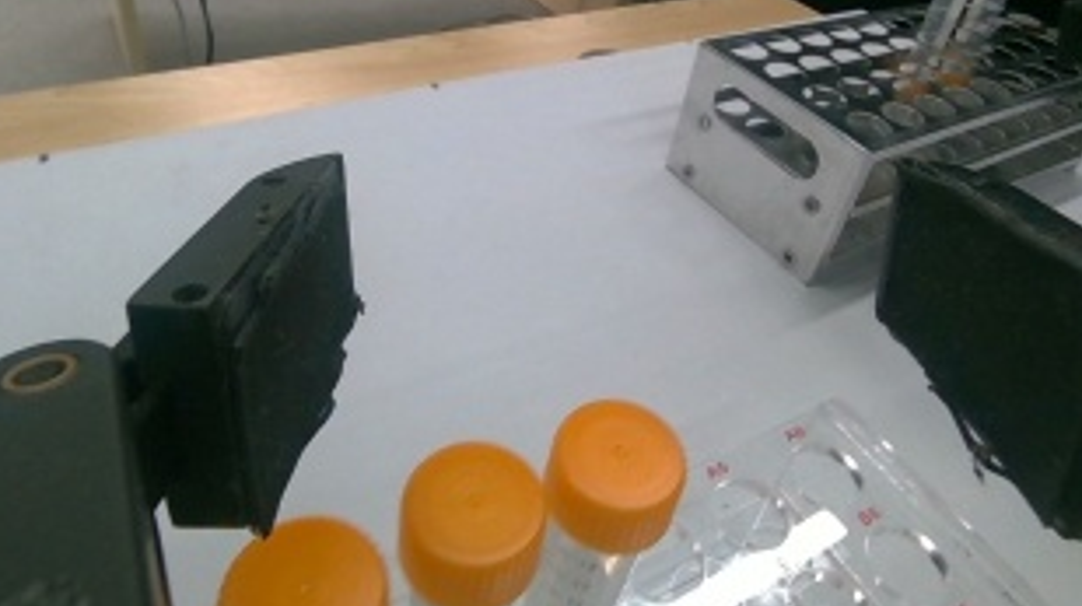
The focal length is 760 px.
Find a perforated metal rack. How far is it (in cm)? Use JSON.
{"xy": [800, 117], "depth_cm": 32.3}
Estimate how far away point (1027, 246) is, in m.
0.080
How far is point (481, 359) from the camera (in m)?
0.284
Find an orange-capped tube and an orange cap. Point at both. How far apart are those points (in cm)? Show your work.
Orange-capped tube: pixel (474, 495), depth ≈ 10.7 cm
Orange cap: pixel (306, 569), depth ≈ 9.5 cm
Difference in the image plane ≈ 2.1 cm
Depth difference = 10.7 − 9.5 = 1.2 cm
Distance = √(difference in the image plane² + depth difference²) = √(2.1² + 1.2²) = 2.4 cm
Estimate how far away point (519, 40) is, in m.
0.559
